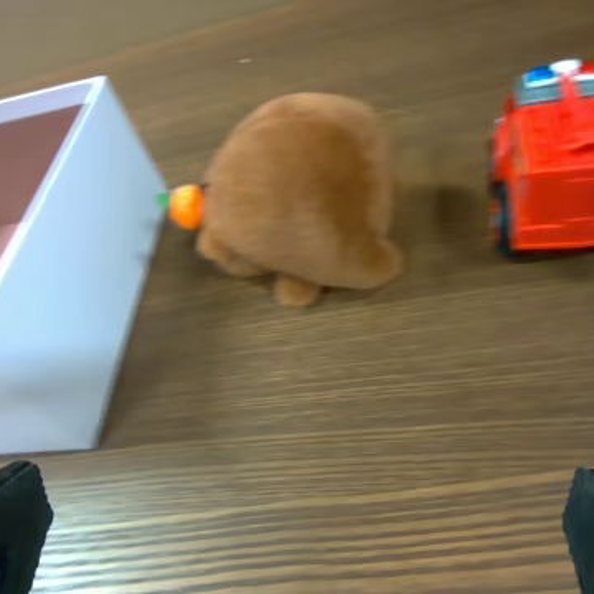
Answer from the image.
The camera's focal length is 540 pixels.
> Is the red fire truck less or more of a hazard to an arm working on the right side of the view than to one on the left?
more
> If the photo were rotated 180 degrees, which side of the brown plush would the red fire truck be on, right or left?
left
